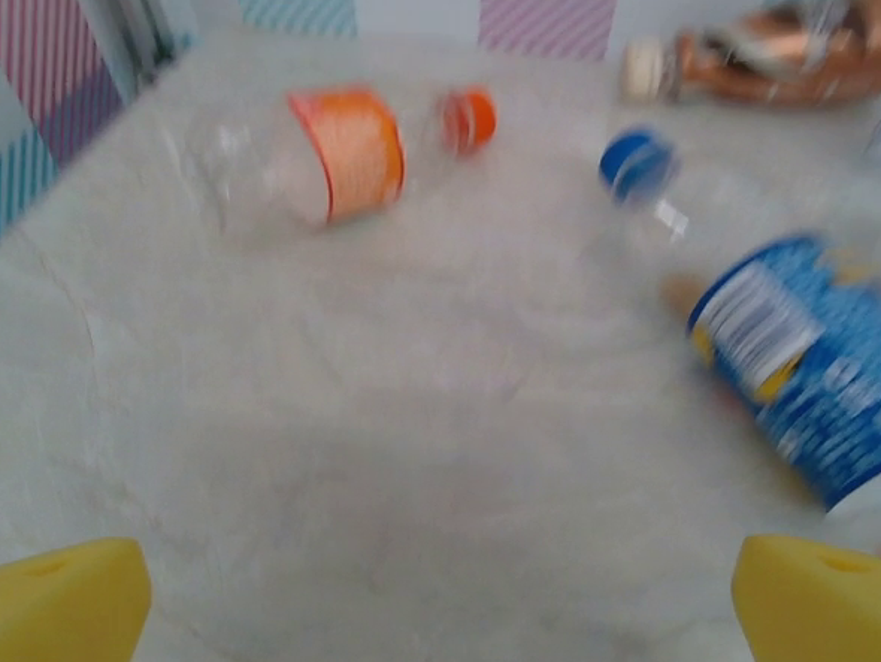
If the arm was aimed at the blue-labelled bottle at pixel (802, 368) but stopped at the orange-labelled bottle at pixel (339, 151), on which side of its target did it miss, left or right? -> Left.
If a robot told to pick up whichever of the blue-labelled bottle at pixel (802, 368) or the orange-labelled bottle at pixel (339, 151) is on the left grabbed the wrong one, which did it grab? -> The blue-labelled bottle.
